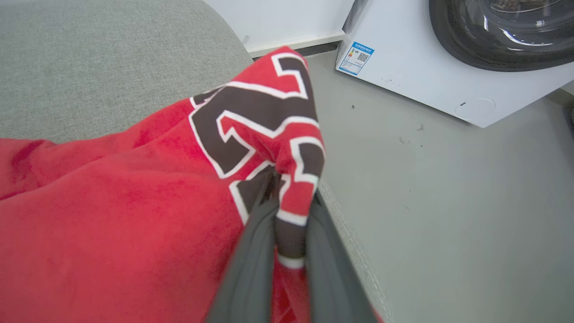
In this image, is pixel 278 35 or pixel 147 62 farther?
pixel 278 35

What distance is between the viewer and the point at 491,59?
0.53 meters

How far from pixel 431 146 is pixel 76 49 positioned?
2.707 feet

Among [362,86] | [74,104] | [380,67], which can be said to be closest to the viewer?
[74,104]

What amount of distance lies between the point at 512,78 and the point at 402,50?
0.31 meters

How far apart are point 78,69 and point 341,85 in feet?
2.37

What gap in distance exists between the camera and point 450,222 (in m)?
0.58

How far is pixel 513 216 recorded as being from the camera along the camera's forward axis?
61.5cm

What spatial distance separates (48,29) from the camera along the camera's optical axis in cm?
19.9

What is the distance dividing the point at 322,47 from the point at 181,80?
697 millimetres

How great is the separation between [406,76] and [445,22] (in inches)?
8.04

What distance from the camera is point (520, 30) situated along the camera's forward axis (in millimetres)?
449

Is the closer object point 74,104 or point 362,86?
point 74,104

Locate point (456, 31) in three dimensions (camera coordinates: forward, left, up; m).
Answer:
(0.521, -0.421, 0.313)

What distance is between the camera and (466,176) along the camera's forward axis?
2.167 feet

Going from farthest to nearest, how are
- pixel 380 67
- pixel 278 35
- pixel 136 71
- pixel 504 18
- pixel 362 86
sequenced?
pixel 362 86
pixel 380 67
pixel 278 35
pixel 504 18
pixel 136 71

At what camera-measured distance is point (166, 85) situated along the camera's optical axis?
0.660 ft

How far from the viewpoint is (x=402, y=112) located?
2.489ft

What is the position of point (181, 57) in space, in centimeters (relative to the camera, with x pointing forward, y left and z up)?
(22.4, 10.7, 10.5)

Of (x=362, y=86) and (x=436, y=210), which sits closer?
(x=436, y=210)

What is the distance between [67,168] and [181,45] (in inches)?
6.65

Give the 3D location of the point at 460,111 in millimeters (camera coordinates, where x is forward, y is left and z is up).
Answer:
(759, -619, 167)

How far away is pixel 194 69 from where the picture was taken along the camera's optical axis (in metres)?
0.22
